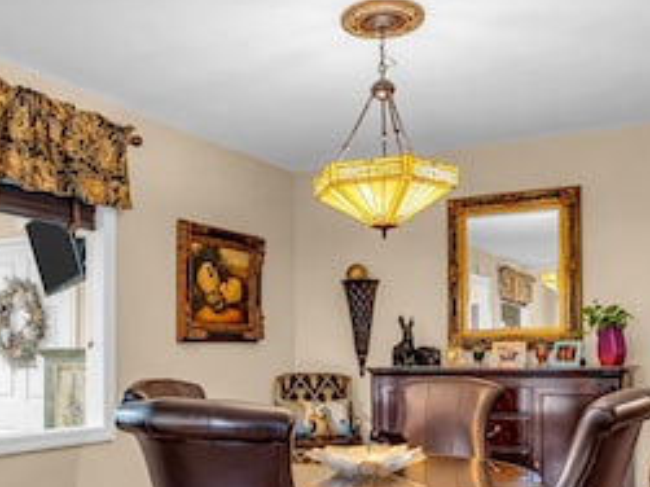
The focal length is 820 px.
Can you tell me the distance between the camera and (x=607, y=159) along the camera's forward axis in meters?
4.91

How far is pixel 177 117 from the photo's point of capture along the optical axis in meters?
4.45

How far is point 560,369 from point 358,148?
1.81 metres

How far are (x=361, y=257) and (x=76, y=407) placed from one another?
2.20 meters

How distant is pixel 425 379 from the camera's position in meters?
4.42

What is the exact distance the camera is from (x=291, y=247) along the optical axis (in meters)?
5.72

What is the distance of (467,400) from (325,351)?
1795mm

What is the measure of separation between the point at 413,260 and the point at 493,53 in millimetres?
1943

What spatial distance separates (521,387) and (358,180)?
1.86m

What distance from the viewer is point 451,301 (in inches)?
204

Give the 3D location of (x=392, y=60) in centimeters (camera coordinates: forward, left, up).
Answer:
(371, -27, 77)

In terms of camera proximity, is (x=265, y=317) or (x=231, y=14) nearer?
(x=231, y=14)

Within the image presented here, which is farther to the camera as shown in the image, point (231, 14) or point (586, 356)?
point (586, 356)

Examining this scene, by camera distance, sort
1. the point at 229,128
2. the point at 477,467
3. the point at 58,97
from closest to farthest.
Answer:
1. the point at 477,467
2. the point at 58,97
3. the point at 229,128

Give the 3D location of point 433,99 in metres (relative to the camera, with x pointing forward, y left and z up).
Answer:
(4.26, -0.52, 0.69)

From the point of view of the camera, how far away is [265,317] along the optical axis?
5.33 metres

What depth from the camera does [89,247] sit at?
4113 mm

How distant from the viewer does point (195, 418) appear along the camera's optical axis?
1.91m

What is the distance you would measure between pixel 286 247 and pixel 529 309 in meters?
1.66

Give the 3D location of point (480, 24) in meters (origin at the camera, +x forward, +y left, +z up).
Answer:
(3.32, -0.57, 0.81)

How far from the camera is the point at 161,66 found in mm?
3672

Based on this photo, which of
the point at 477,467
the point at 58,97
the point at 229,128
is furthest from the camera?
the point at 229,128

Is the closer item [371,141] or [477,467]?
[477,467]
